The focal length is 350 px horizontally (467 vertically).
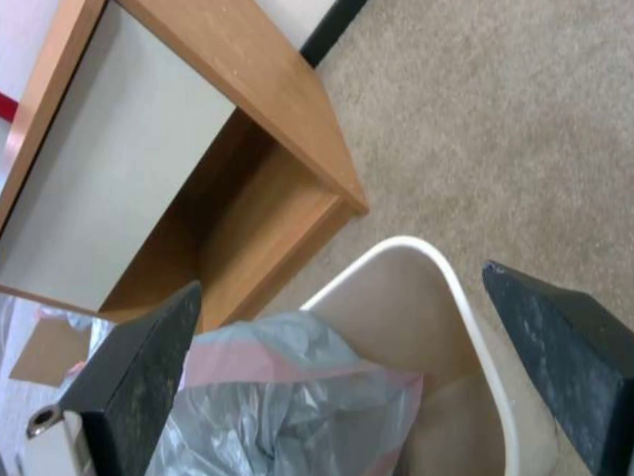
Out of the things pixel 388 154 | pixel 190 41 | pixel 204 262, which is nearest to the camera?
pixel 190 41

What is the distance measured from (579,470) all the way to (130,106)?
0.576 metres

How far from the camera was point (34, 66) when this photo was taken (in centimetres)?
62.4

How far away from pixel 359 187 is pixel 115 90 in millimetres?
405

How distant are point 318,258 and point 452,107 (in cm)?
31.3

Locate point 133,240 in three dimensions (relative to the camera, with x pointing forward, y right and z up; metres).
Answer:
(0.527, -0.279, -0.003)

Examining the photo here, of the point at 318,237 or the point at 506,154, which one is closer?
the point at 506,154

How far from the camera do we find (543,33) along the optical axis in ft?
1.713

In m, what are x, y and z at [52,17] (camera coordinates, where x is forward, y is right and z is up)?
(0.629, -0.478, 0.299)

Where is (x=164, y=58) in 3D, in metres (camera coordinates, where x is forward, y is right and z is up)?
(0.384, -0.168, 0.148)

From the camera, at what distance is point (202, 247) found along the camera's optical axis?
2.694 feet

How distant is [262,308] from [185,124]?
0.374m

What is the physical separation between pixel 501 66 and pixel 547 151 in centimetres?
13.8

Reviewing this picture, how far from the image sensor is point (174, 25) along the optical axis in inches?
14.89

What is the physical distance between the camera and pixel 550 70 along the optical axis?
1.645ft

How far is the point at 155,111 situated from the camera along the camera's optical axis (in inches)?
16.53

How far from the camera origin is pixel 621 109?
43.4cm

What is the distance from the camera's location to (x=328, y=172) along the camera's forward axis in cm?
55.9

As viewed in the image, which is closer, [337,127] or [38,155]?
[38,155]

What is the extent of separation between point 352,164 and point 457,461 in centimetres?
42.6

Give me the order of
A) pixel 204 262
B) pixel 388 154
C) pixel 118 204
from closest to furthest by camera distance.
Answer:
pixel 118 204 < pixel 388 154 < pixel 204 262

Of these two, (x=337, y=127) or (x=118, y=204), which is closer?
(x=118, y=204)

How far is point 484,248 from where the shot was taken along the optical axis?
493 mm
